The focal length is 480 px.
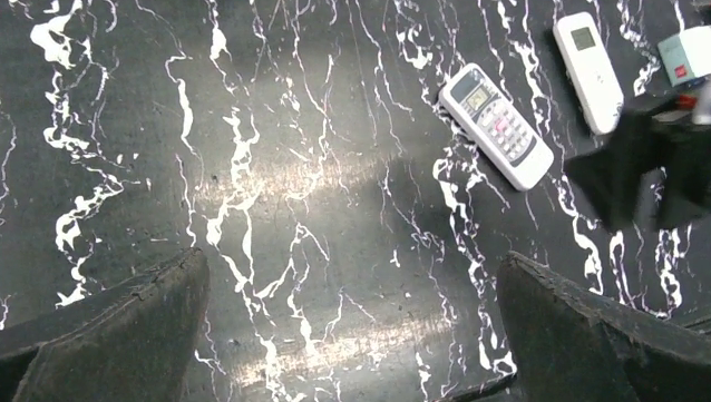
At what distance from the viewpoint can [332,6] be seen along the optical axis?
0.452 m

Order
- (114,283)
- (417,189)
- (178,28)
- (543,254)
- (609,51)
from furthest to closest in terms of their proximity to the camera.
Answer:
(609,51) → (543,254) → (417,189) → (178,28) → (114,283)

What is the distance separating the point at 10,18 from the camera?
0.366 meters

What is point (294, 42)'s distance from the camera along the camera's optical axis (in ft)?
1.429

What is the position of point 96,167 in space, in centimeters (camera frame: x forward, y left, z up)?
(37.1, 20.0, 2.6)

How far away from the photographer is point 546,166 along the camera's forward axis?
48.5cm

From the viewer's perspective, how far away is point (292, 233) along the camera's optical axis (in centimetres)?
41.1

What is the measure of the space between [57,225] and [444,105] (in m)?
0.348

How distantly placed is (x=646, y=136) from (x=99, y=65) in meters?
0.394

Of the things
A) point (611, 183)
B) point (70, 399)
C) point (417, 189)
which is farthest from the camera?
point (417, 189)

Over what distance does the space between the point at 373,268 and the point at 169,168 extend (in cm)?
19.1

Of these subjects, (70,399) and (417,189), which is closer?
(70,399)

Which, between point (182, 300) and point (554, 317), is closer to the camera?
point (554, 317)

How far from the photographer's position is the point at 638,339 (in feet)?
0.262

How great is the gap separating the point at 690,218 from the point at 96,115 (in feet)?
1.408

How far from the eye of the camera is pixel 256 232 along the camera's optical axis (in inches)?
15.85

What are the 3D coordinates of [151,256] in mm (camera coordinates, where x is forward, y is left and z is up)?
(375, 159, -43)

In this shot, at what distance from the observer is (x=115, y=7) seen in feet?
1.285

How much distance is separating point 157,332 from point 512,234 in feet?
1.374

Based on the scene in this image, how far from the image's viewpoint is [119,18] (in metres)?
0.392

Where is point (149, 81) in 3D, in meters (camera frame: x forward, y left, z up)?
(0.392, 0.168, 0.097)

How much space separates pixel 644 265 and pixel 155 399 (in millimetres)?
556

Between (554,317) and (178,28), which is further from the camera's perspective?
(178,28)
